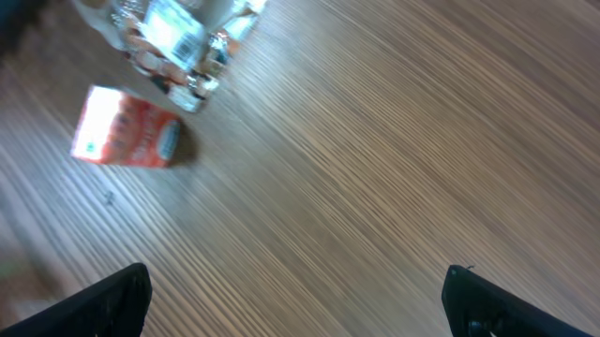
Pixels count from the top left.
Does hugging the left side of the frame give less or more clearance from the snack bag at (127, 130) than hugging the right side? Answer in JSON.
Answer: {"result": "less"}
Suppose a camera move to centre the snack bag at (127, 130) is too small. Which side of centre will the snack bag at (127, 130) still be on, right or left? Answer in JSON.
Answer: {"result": "left"}
